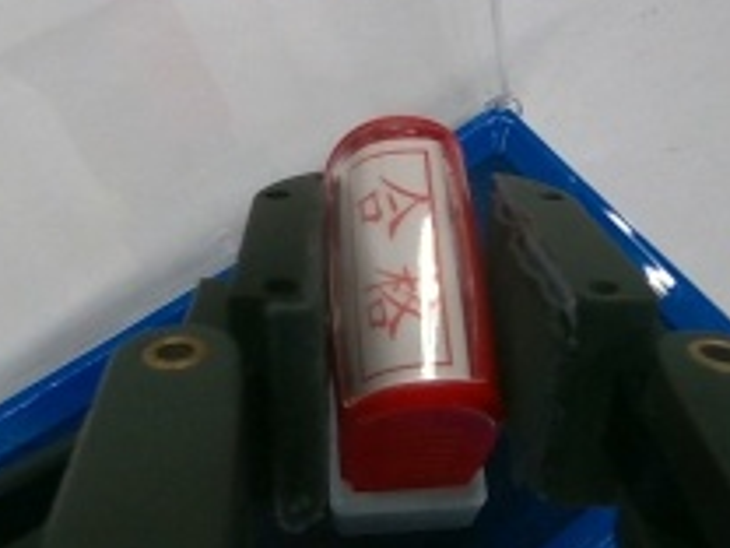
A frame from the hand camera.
the spot at pixel <61, 170> depth estimate (cm):
17.8
the spot at pixel <29, 180> camera range (cm):
17.7
distance from camera to the spot at pixel <514, 391> (cm):
9.6
the spot at pixel <61, 289> observed depth (cm):
16.3
the spot at pixel <61, 170> → the spot at pixel <261, 293> length (cm):
11.3
